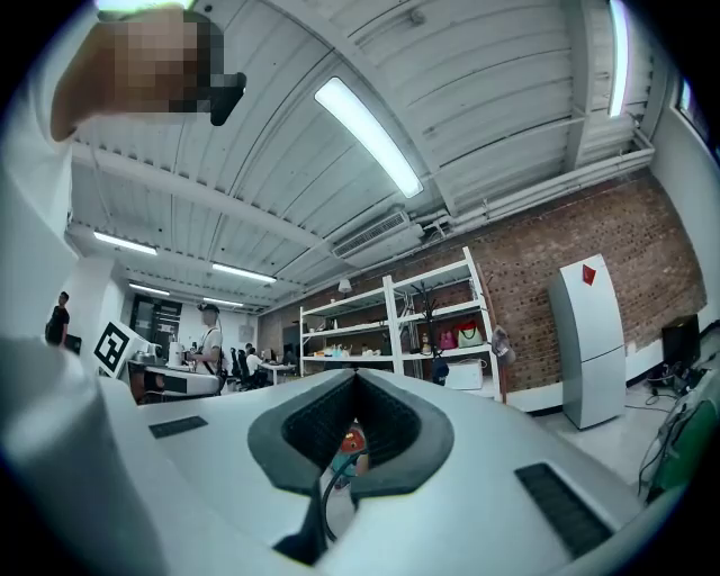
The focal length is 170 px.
Comparing the vacuum cleaner at (351, 442) and the point at (429, 216), the smaller distance from the camera belongs to the vacuum cleaner at (351, 442).
From the viewpoint of this photo, the point at (367, 248) is 2.7 meters away.
The range from the camera to the point at (396, 198) is 2.1 meters.
